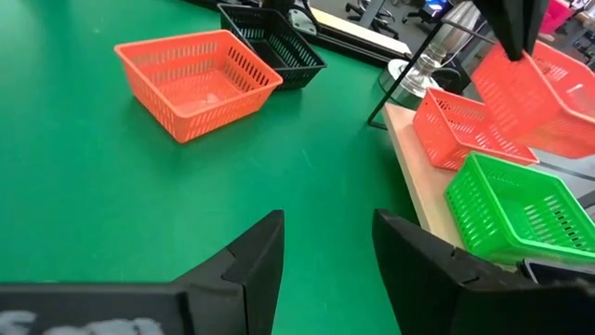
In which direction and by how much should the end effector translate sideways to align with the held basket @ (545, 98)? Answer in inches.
8.0 to the right
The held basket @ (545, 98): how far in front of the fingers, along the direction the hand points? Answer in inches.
6.6
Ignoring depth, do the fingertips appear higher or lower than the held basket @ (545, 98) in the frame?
lower
